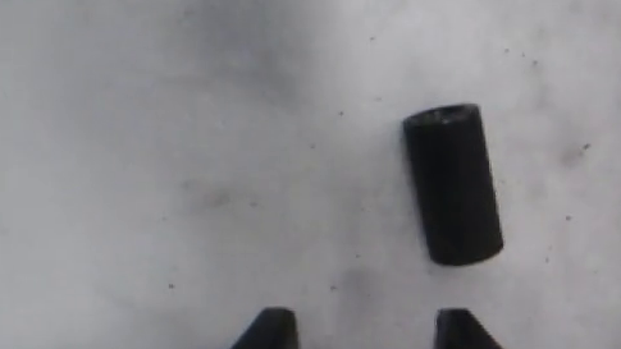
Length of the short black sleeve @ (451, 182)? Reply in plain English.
The real-world length of the short black sleeve @ (451, 182) comes to approximately 37 mm.
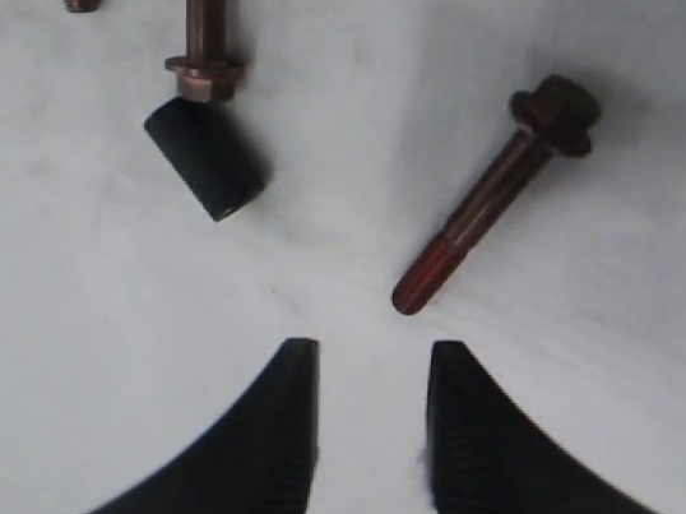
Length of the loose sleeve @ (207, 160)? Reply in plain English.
The real-world length of the loose sleeve @ (207, 160) comes to approximately 33 mm.
